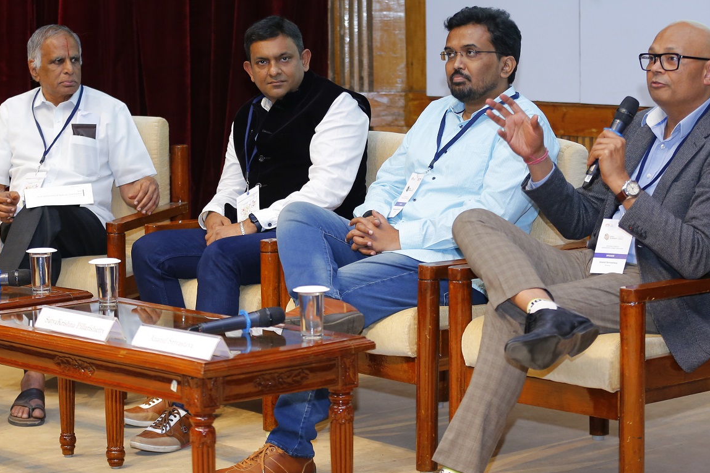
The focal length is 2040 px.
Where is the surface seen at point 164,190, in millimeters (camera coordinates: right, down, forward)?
(-697, -168, 7472)

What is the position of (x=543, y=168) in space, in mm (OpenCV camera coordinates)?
(481, -174, 5214)

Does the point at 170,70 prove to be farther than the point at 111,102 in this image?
Yes

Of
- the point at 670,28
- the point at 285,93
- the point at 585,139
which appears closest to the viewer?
the point at 670,28

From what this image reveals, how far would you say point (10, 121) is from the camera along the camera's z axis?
23.6 ft

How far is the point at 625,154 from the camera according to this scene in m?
5.27

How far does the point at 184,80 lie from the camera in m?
8.79

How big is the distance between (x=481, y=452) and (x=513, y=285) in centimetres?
40

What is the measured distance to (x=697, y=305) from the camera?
4.89m

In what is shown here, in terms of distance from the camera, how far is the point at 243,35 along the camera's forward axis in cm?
892

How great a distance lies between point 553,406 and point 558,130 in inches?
134

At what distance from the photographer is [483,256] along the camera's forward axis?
190 inches

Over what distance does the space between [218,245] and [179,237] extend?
1.65 ft

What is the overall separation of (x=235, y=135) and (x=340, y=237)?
121 cm

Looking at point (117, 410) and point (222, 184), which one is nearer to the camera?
point (117, 410)

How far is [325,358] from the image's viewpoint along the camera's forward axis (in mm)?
4347

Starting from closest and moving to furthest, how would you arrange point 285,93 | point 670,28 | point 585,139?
point 670,28 → point 285,93 → point 585,139

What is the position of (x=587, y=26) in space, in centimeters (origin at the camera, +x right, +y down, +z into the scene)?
(90, -81, 790)

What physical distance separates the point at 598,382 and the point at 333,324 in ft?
2.06

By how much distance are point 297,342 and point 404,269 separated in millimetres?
1170

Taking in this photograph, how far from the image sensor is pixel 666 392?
15.7 feet

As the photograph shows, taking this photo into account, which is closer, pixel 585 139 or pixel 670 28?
pixel 670 28

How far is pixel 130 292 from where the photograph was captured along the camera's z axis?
6.84 metres
